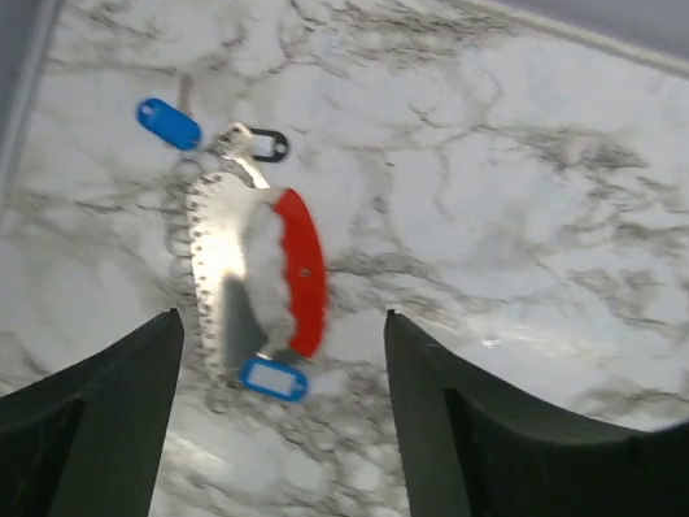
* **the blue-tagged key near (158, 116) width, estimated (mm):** 22
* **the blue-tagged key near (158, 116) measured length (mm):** 49
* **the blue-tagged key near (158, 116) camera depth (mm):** 345
